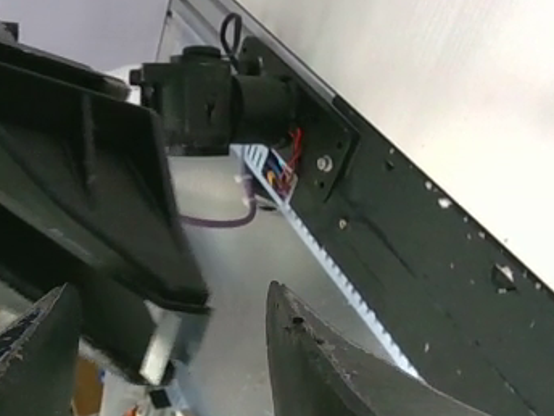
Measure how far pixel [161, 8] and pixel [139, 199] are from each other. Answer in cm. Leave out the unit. 70.6
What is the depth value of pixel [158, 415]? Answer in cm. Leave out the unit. 84.4
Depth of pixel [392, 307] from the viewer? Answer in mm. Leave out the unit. 494
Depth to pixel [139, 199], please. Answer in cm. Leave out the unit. 17.0
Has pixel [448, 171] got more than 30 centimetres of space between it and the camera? yes
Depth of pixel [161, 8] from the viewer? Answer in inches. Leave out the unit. 32.1
